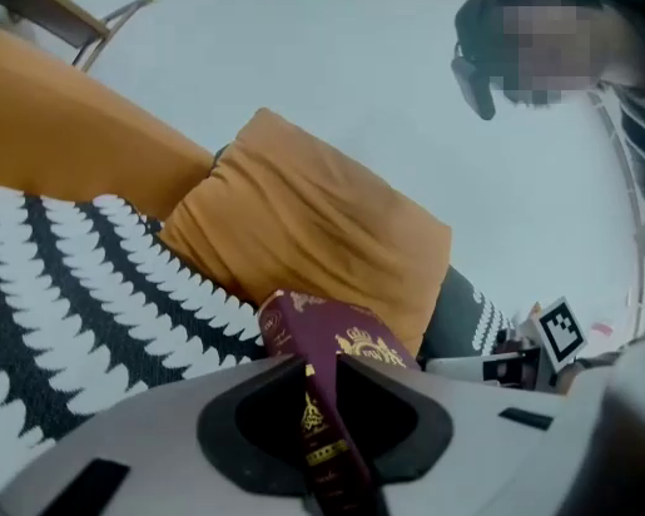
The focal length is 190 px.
[request] Is the spot at column 406, row 132 at less than 400 mm from the camera? (yes/no)
[reply] No
[request] Is the spot at column 457, row 196 set back farther from the camera than the spot at column 403, row 98? (yes/no)
[reply] Yes
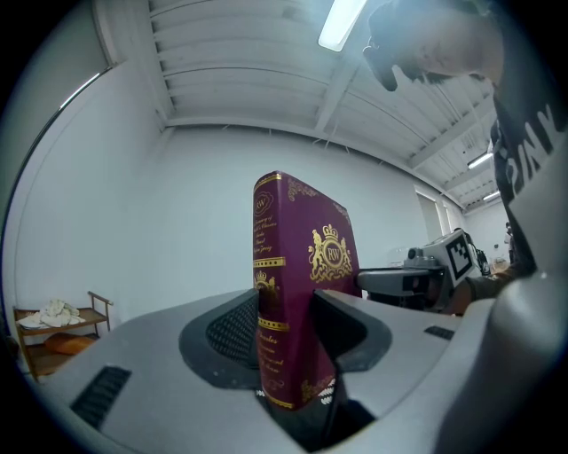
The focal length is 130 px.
[request] Is the spot at column 212, row 238 at less than 700 mm from the camera? (yes/no)
[reply] No
[request] Is the spot at column 358, row 139 set back farther from the camera than the spot at column 224, row 238? (yes/no)
[reply] Yes
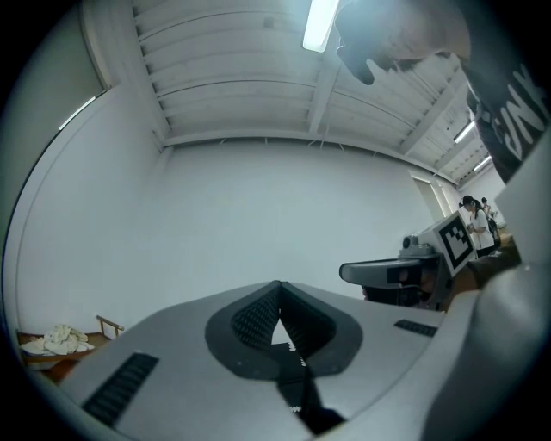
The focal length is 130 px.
[request] Is the spot at column 232, row 237 at less than 410 mm from the camera? (yes/no)
[reply] No
[request] Is the spot at column 374, row 195 set back farther from the camera than the spot at column 171, row 221? (yes/no)
[reply] Yes
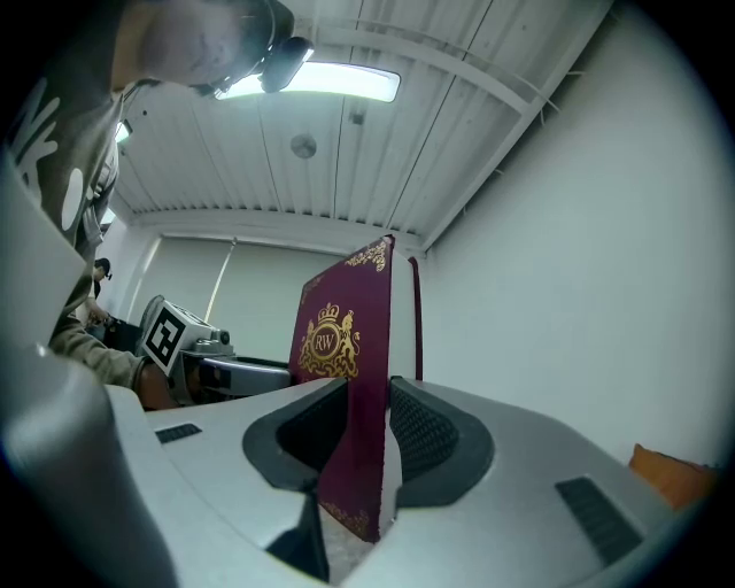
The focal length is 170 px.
[request] Is the spot at column 272, row 148 at less than 500 mm from the camera? (yes/no)
[reply] No
